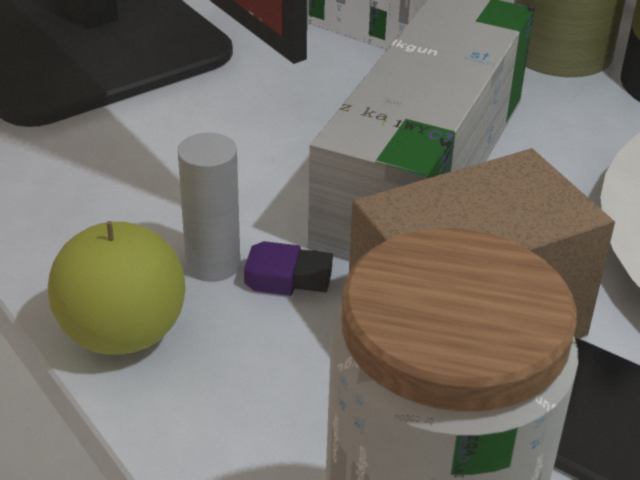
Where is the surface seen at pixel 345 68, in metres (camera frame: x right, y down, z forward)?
(0.017, -0.117, 0.767)

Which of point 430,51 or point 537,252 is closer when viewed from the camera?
point 537,252

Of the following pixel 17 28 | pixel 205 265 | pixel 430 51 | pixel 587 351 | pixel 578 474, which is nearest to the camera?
pixel 578 474

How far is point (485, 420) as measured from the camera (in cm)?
34.8

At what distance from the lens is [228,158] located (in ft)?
1.808

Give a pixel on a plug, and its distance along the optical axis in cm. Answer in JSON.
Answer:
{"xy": [286, 269], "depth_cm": 57.9}

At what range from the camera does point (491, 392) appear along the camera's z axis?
1.119 ft

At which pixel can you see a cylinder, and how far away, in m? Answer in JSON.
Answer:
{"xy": [210, 205], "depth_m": 0.561}

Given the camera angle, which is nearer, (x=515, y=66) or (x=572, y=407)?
(x=572, y=407)

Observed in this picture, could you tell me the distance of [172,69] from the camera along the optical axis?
0.741 meters

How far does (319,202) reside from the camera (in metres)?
0.593

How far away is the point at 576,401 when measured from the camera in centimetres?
52.2

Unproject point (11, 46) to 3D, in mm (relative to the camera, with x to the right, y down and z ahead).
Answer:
(-209, -131, 760)

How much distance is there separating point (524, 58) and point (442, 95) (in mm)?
120

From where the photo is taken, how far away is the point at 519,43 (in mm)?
678

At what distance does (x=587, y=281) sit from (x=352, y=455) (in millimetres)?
205

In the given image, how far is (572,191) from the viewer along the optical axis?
1.762ft

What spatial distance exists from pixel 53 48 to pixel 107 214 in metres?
0.179

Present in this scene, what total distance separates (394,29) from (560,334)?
45.6cm
